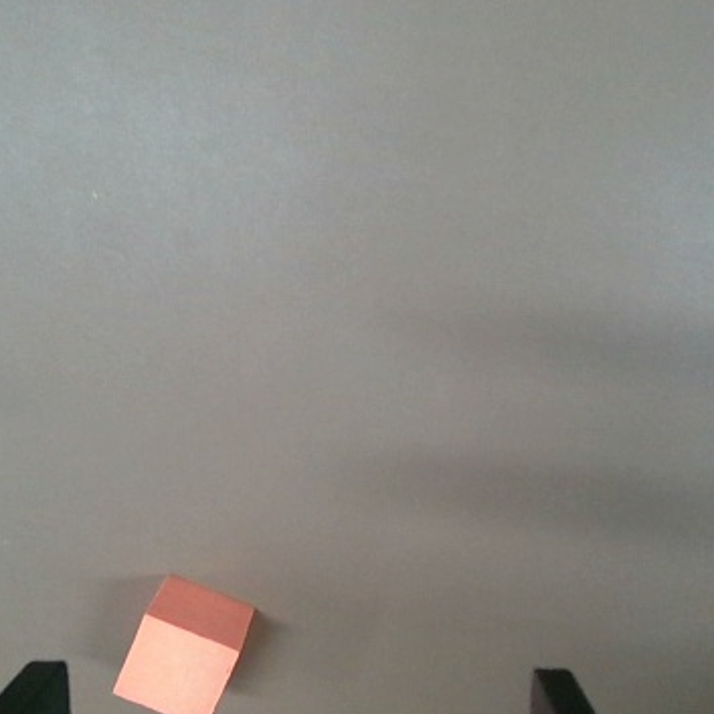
How wide does the orange block seen at (x=189, y=642) measure? about 2.4 inches
Need depth of the orange block seen at (x=189, y=642) from the camera. about 18.7 inches
